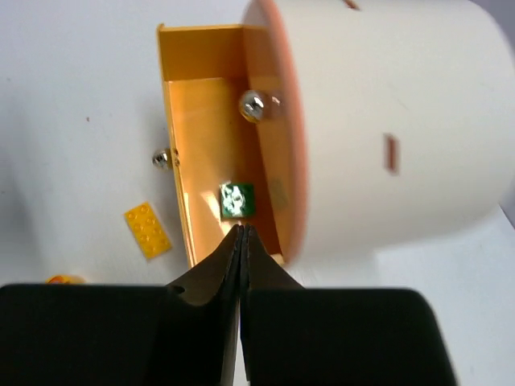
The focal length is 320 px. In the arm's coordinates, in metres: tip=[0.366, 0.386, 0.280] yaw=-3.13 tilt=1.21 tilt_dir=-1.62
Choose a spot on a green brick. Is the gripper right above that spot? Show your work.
Green brick: pixel (236, 196)
Where the gripper would land: (223, 275)
Offset right in the image ≈ 0.006 m
Offset up in the image ≈ 0.063 m
Image right, in the arm's axes = (cos(yaw), sin(yaw)) = (cos(-3.13), sin(-3.13)) = (-1.000, -0.012)
Image up, in the arm's axes = (-sin(yaw), cos(yaw)) = (0.012, -1.000)
Move = offset right × image right + offset up × image up = 0.006 × (-1.000, -0.012) + 0.063 × (0.012, -1.000) = (-0.005, -0.063) m
New position = tip + move = (0.366, 0.386) + (-0.005, -0.063) = (0.361, 0.323) m
Distance to move = √((-0.005)² + (-0.063)²) = 0.063 m
Lined up (within 0.02 m)? 0.063 ≥ 0.02, so no
